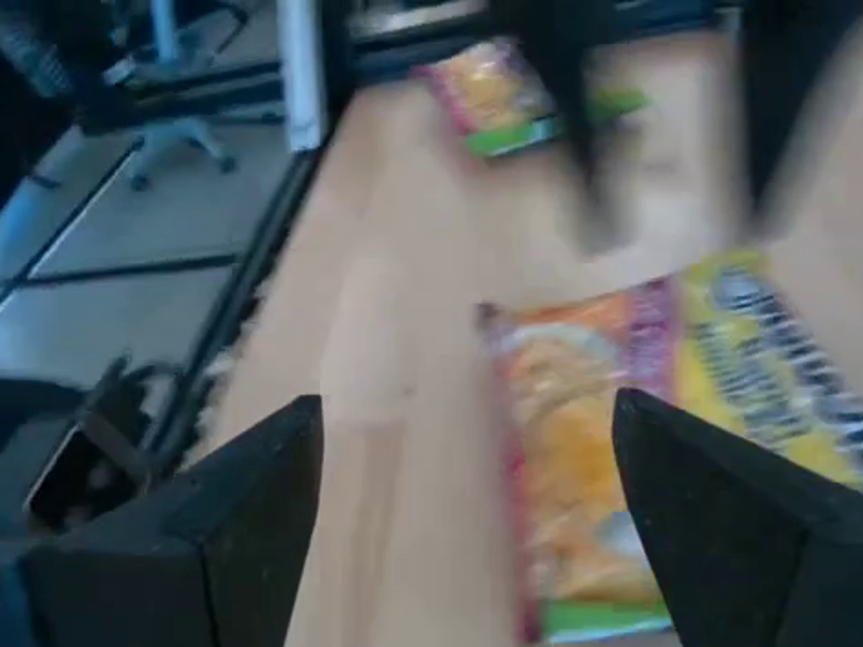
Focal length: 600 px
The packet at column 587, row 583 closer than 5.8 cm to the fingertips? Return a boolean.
false
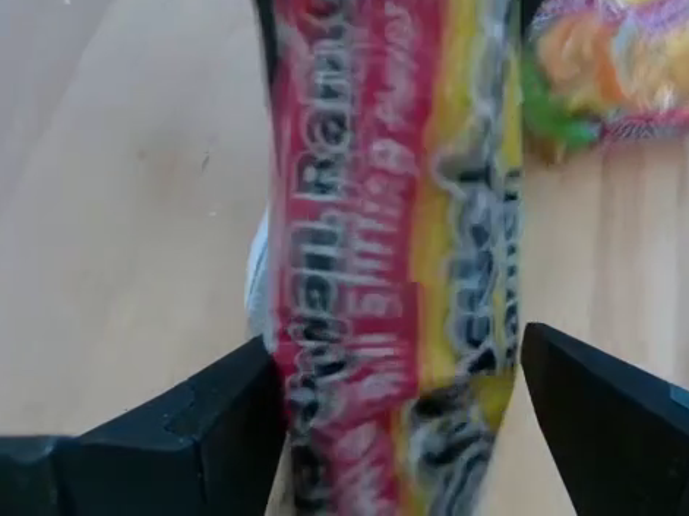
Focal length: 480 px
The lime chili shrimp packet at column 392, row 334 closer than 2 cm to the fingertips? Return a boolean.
false
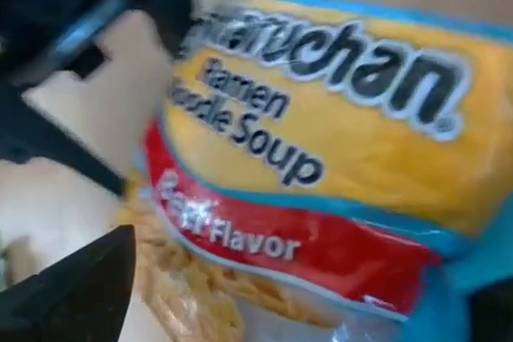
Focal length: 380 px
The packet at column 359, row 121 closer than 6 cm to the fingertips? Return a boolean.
true
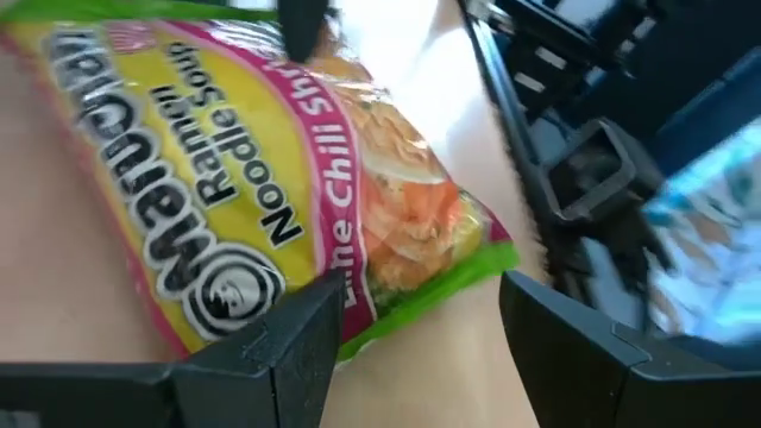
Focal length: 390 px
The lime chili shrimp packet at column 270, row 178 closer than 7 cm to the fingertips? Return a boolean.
true
